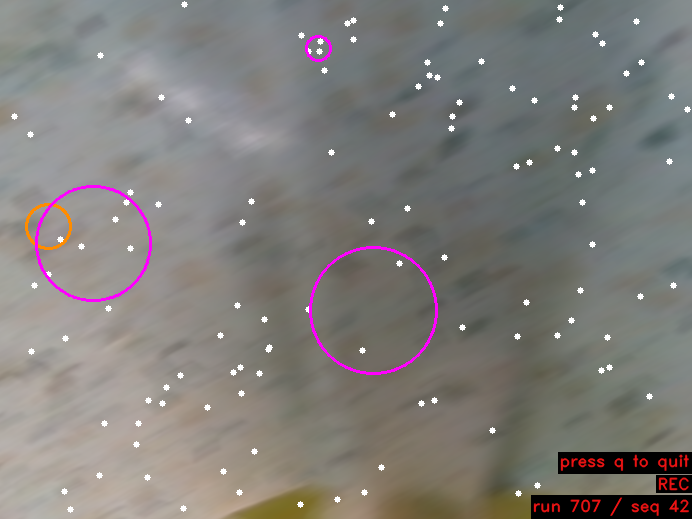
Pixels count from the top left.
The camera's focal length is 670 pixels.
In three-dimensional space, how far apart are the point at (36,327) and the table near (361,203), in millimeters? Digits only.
48
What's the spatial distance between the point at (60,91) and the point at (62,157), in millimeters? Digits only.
8
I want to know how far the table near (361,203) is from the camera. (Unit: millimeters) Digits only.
70
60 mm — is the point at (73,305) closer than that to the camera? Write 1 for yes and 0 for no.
0
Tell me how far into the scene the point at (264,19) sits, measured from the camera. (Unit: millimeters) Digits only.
63
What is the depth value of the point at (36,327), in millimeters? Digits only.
89
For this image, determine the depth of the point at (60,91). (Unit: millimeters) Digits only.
71
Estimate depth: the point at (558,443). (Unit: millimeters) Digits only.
81
